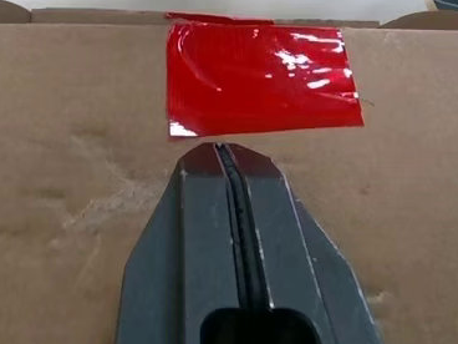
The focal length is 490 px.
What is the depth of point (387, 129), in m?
0.116
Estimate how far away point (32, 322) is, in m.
0.084
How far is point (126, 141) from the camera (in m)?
0.107
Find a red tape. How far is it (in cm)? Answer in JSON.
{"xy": [263, 76], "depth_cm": 12.2}
